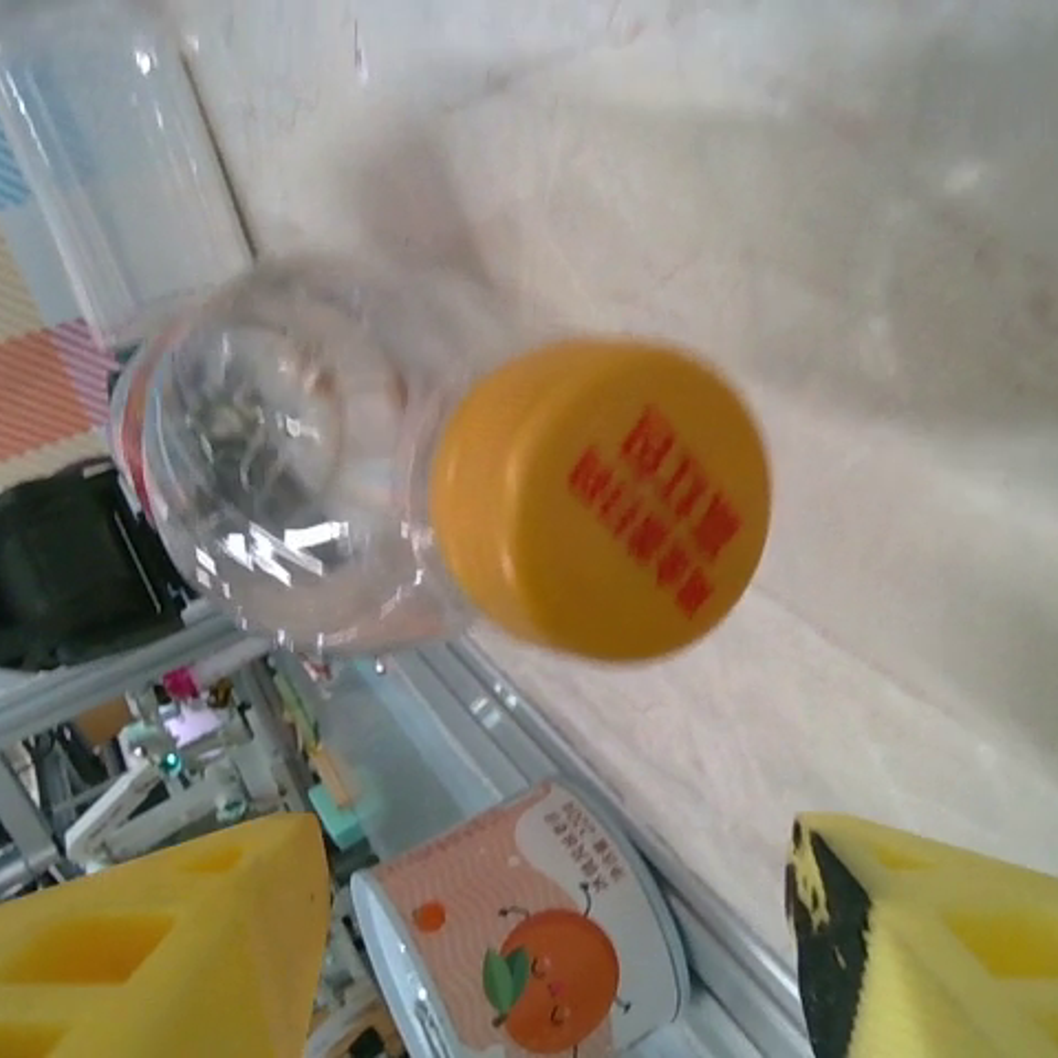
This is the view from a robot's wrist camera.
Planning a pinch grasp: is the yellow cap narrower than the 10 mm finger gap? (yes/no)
no
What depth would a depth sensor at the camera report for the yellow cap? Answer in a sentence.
That's 71 mm.
